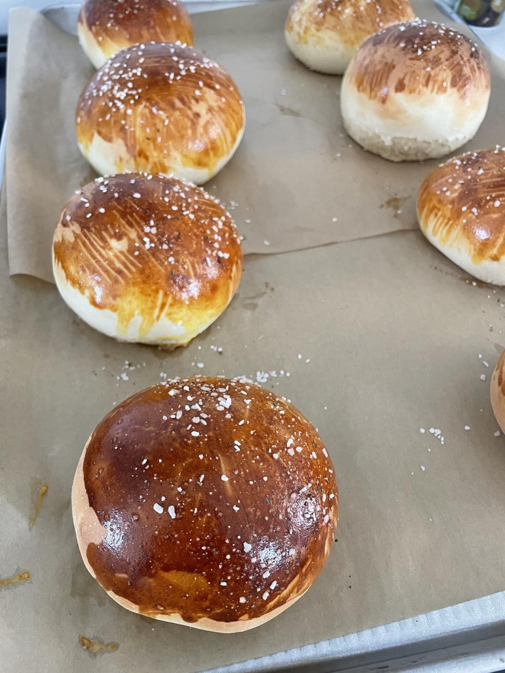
shallower of the golden brown bun at <205, 502> and the spot at pixel <43, 467> = golden brown bun at <205, 502>
the golden brown bun at <205, 502>–the spot at pixel <226, 266> distance (centimetres) = 14
depth to the spot at pixel <226, 266> (centimetres) = 40
the spot at pixel <149, 354> range from camera (centimetres) = 40
est. distance the spot at pixel <43, 467> to the spot at pixel <93, 362> (centimetres) = 6
the spot at pixel <93, 362> range from camera (centimetres) = 40
